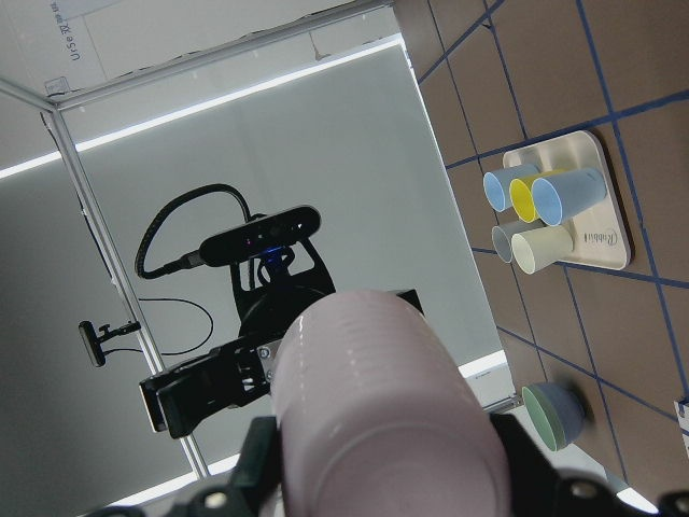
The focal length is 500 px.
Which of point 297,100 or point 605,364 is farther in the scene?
point 297,100

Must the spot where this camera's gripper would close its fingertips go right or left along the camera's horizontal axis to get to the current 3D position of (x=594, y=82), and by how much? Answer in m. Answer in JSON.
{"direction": "right", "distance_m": 0.328}

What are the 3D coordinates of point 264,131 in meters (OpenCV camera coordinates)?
(-0.390, -0.599, 2.371)

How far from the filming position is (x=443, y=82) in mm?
1187

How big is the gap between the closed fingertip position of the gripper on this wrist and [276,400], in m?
0.04

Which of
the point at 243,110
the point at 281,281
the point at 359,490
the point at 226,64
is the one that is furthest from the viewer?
the point at 243,110

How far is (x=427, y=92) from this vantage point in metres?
1.31

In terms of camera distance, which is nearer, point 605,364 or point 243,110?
point 605,364

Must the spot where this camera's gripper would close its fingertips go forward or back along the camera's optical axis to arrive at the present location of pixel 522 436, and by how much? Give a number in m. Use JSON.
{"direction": "back", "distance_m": 0.025}

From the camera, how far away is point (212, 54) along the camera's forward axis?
130.8 cm

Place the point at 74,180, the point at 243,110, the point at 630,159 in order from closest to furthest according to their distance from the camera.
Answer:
the point at 630,159
the point at 74,180
the point at 243,110

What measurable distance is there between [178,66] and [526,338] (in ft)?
3.71

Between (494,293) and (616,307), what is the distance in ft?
1.77

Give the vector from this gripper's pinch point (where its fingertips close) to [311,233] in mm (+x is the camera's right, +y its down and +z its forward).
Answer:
(-37, -76, 204)

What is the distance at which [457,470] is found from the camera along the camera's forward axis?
11.8cm

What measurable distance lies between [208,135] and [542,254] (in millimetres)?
1868

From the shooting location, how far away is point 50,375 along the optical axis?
7.718 feet

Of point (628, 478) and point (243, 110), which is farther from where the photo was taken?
point (243, 110)

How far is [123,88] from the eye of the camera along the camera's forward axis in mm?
1284

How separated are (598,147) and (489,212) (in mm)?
483

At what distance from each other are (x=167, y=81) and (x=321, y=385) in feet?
4.52

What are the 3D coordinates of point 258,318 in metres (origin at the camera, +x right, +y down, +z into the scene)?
(-0.055, 0.038, 0.316)

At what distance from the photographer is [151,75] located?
1.29 meters

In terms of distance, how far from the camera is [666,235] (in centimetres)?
65.7

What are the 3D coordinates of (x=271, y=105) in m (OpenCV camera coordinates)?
(-0.353, -0.723, 2.359)

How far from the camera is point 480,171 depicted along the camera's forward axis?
116.3cm

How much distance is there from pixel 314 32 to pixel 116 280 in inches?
33.17
